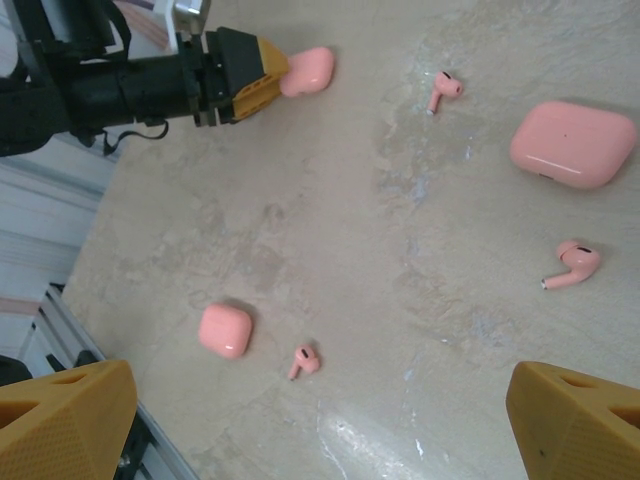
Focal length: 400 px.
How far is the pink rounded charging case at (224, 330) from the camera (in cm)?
36.7
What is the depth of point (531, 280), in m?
0.236
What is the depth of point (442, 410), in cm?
24.6
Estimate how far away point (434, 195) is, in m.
0.289
